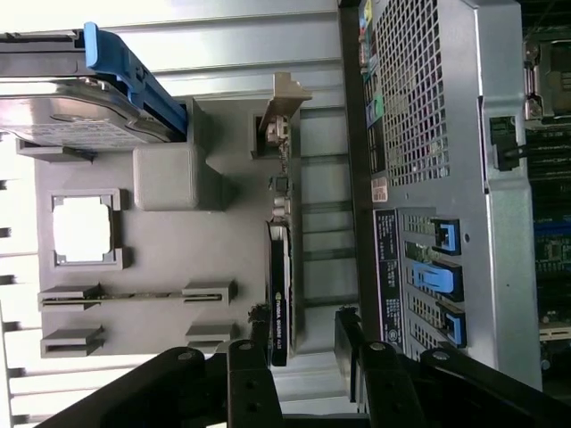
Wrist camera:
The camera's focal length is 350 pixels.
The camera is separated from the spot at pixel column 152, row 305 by 28.9cm.
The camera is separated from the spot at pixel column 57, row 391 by 30.1cm.
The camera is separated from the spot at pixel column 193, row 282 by 29.0cm.
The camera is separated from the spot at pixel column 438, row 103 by 15.8cm.
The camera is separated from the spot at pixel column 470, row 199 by 13.8cm.
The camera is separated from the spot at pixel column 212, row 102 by 28.7cm.
